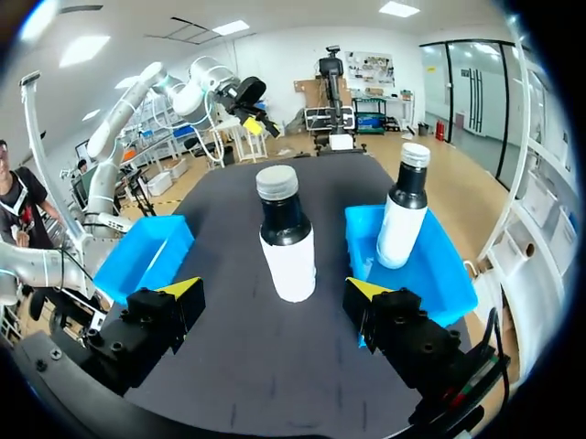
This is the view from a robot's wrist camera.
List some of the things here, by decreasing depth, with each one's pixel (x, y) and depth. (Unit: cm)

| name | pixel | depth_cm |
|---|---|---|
| blue plastic bin | [186, 130] | 372.4 |
| cardboard box | [374, 91] | 331.4 |
| cardboard box | [314, 91] | 325.2 |
| white storage bin | [177, 171] | 290.1 |
| white storage bin | [162, 182] | 253.4 |
| blue plastic bin | [150, 255] | 39.0 |
| blue plastic bin | [434, 270] | 24.8 |
| black and white bottle | [406, 203] | 21.7 |
| black and white bottle | [287, 234] | 20.2 |

